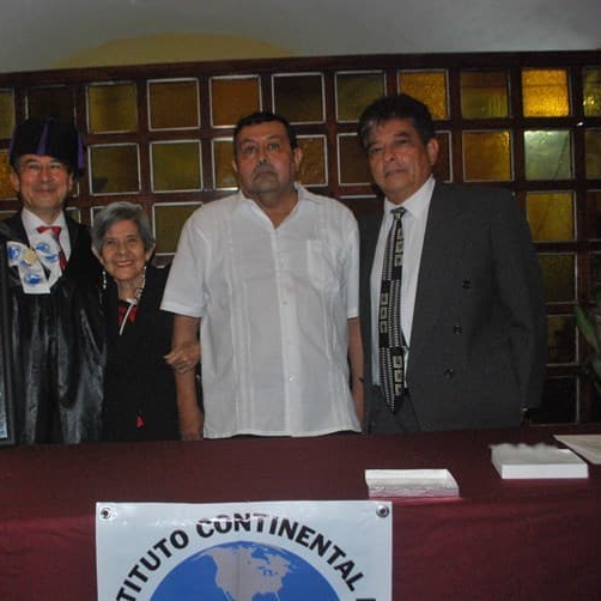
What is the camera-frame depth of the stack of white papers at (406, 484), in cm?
132.1
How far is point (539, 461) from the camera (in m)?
1.369
